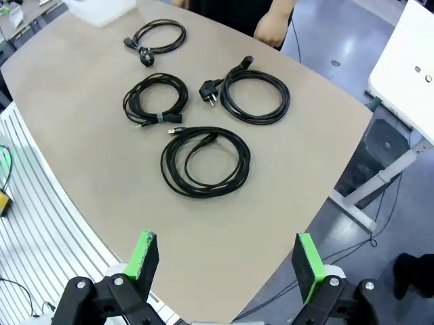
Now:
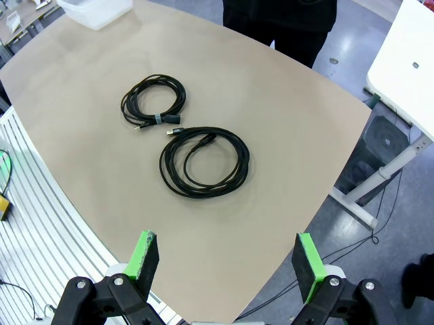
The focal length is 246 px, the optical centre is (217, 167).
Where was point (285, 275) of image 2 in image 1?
[284, 276]
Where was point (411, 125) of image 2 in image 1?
[411, 129]
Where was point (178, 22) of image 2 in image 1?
[182, 21]
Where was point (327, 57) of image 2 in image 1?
[329, 59]
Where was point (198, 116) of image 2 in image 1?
[200, 116]
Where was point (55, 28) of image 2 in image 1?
[58, 24]
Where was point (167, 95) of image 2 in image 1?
[169, 93]
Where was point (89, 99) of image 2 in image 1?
[91, 97]
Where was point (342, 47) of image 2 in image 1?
[344, 49]
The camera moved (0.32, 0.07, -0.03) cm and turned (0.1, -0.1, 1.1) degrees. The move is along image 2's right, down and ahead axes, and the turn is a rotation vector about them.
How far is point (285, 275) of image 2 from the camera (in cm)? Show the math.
Match in image 1: (284, 276)
Lens distortion: too large to triangulate
Depth ≈ 108.5 cm
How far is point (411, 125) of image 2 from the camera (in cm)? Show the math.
Match in image 1: (411, 129)
Lens distortion: too large to triangulate
Depth ≈ 142.1 cm
